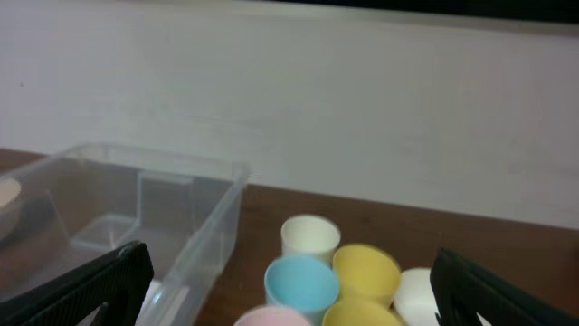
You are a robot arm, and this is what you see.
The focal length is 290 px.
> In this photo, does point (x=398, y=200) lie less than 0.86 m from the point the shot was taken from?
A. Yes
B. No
A. Yes
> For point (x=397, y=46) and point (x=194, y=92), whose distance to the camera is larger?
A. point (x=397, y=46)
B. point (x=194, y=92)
B. point (x=194, y=92)
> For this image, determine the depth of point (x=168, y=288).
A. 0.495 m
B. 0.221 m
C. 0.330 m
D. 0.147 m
B. 0.221 m
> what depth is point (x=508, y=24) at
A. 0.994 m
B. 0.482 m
B. 0.482 m
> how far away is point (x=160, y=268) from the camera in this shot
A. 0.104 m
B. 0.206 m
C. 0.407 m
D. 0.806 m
C. 0.407 m
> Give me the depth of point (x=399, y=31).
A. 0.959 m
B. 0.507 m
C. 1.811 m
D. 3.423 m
B. 0.507 m
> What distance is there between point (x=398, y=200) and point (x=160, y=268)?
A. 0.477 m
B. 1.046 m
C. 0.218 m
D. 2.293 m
A. 0.477 m
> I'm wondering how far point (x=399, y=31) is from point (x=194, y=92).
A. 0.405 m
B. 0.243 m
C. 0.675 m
A. 0.405 m
